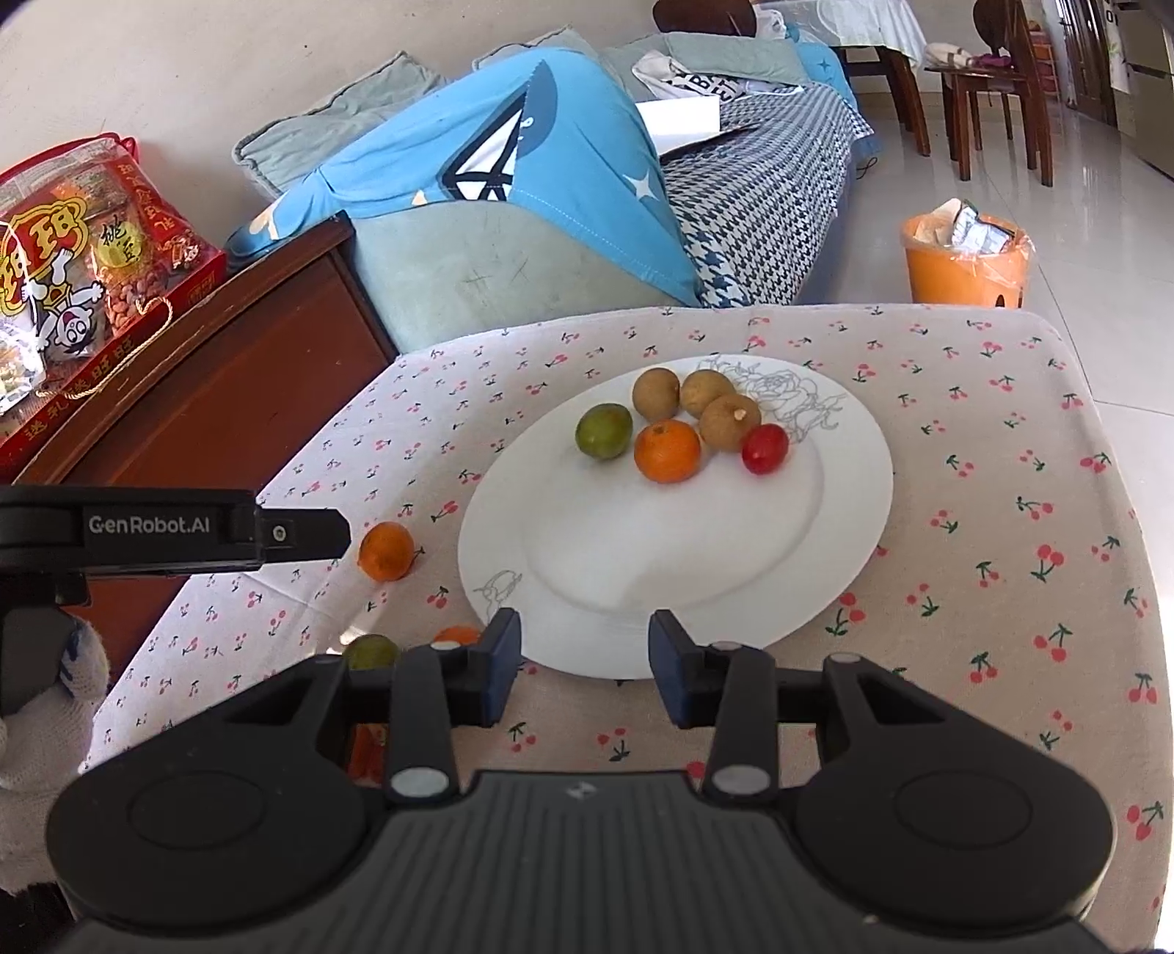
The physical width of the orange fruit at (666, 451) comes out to 3.1 cm.
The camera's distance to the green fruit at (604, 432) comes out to 27.5 cm.
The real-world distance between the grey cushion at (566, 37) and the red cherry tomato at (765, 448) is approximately 142.0 cm.
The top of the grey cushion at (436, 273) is 12.9 cm above the tabletop.
